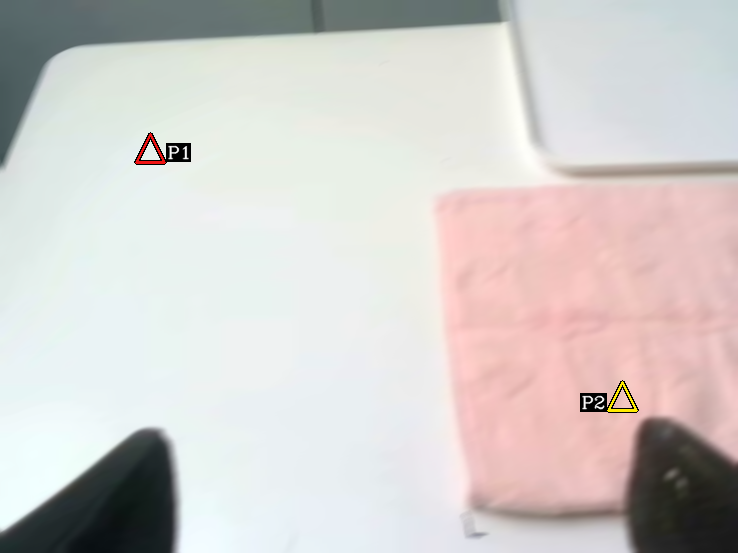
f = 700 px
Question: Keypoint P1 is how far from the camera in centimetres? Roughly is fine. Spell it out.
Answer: Fifty-five centimetres

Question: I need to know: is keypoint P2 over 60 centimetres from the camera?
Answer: No

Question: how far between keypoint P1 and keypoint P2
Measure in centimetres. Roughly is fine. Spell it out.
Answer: Thirty-eight centimetres

